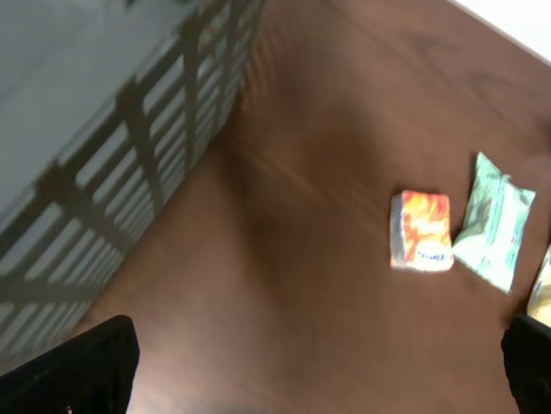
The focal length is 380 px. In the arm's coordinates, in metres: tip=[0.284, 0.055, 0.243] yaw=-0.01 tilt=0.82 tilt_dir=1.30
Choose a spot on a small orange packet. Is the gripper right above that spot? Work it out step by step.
Small orange packet: pixel (420, 209)
Spot straight below the gripper: (234, 333)
Gap right in the image ~ 0.166 m
Gap up in the image ~ 0.117 m
Image right, in the arm's axes = (cos(yaw), sin(yaw)) = (cos(-0.01), sin(-0.01)) = (1.000, -0.010)
Image up, in the arm's axes = (-sin(yaw), cos(yaw)) = (0.010, 1.000)
Move = gap right * image right + gap up * image up = 0.166 * (1.000, -0.010) + 0.117 * (0.010, 1.000) = (0.167, 0.115) m
New position = tip + move = (0.284, 0.055) + (0.167, 0.115) = (0.451, 0.170) m
Distance to move = sqrt(0.167**2 + 0.115**2) = 0.203 m
Lined up (within 0.02 m)? 0.203 >= 0.02, so no
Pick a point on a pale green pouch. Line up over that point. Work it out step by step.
Pale green pouch: pixel (488, 241)
Spot straight below the gripper: (234, 333)
Gap right in the image ~ 0.232 m
Gap up in the image ~ 0.087 m
Image right, in the arm's axes = (cos(yaw), sin(yaw)) = (cos(-0.01), sin(-0.01)) = (1.000, -0.010)
Image up, in the arm's axes = (-sin(yaw), cos(yaw)) = (0.010, 1.000)
Move = gap right * image right + gap up * image up = 0.232 * (1.000, -0.010) + 0.087 * (0.010, 1.000) = (0.233, 0.085) m
New position = tip + move = (0.284, 0.055) + (0.233, 0.085) = (0.517, 0.140) m
Distance to move = sqrt(0.233**2 + 0.085**2) = 0.248 m
Lined up already (within 0.02 m)? 0.248 >= 0.02, so no
